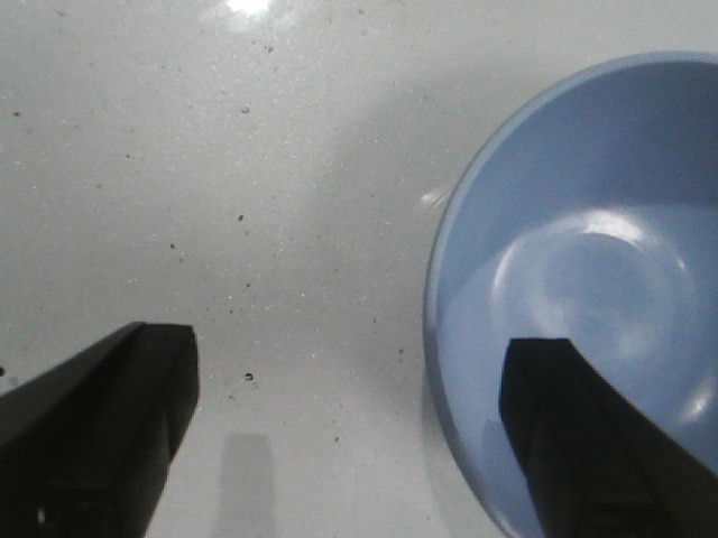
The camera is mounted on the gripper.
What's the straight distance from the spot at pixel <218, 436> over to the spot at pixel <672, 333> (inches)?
About 6.0 inches.
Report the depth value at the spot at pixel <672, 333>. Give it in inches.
Maybe 7.3 inches.
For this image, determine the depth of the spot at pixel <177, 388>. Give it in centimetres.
About 9.5 centimetres from the camera.
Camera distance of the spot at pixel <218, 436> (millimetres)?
Estimated at 177 millimetres.
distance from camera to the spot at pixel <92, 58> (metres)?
Roughly 0.186 metres from the viewpoint.
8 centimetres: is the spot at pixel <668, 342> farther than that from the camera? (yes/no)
yes
